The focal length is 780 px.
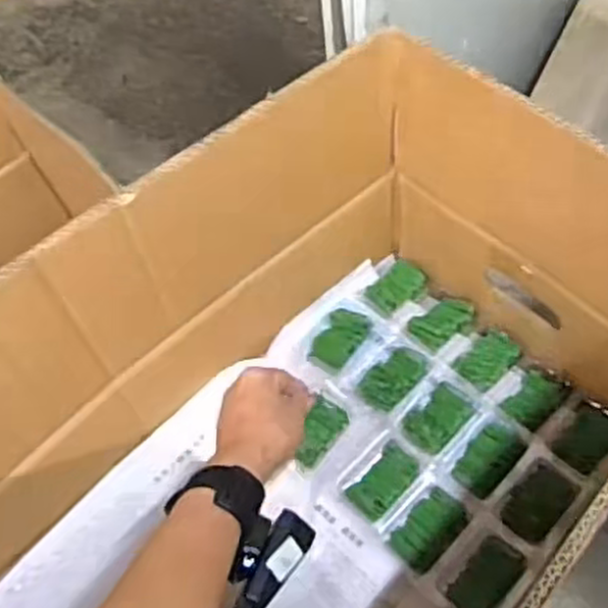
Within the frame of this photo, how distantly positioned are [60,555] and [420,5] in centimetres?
65.2

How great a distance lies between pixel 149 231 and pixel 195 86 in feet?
4.063

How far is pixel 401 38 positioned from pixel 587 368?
0.318 meters

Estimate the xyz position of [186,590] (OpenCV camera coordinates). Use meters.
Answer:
(-0.061, 0.153, 0.420)

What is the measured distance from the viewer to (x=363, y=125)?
2.108 ft

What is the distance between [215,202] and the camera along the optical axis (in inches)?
22.88

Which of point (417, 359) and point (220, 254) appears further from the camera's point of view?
point (417, 359)

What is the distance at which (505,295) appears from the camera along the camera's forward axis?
27.95 inches

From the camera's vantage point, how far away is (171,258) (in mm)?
581

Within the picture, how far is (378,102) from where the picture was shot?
0.625m

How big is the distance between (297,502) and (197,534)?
0.207 m

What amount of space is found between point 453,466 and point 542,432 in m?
0.090

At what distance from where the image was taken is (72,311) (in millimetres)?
538

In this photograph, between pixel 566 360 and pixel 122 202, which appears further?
pixel 566 360

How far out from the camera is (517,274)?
2.199 ft

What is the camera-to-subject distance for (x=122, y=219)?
51.9 centimetres

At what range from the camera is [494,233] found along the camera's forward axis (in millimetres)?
663

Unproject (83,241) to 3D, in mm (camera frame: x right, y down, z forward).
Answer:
(-136, -39, 508)

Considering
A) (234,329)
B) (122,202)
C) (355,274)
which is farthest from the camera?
(355,274)

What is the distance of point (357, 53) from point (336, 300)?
0.265 m

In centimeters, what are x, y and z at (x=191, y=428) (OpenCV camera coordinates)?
(-9.7, 11.0, 69.9)

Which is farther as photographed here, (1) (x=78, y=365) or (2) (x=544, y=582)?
(1) (x=78, y=365)

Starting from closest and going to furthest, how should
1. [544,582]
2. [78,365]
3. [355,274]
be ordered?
[544,582]
[78,365]
[355,274]
